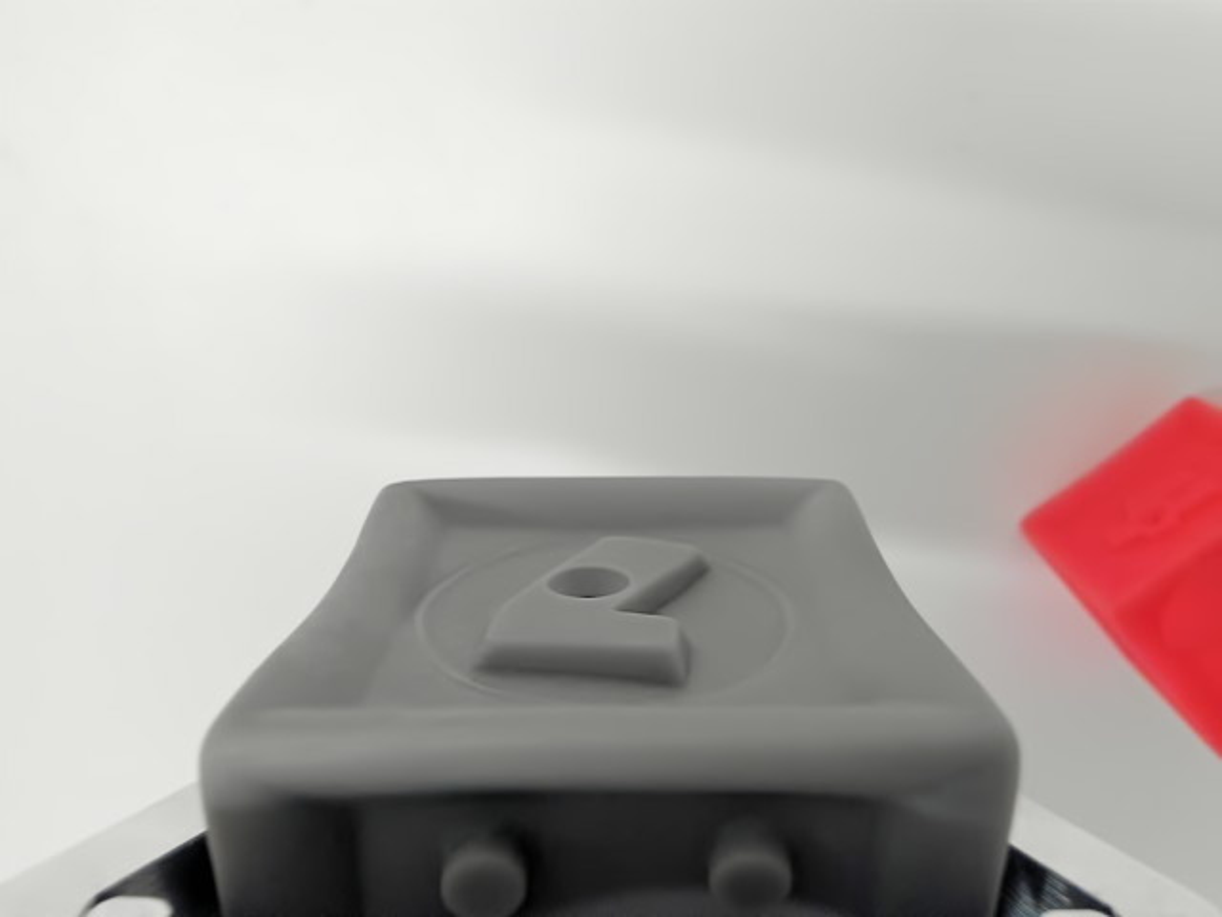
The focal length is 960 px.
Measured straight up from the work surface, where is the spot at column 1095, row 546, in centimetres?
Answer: Around 2.8 cm
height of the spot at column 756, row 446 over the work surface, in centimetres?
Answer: Around 0.0 cm
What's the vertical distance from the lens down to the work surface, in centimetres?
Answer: Around 24.6 cm
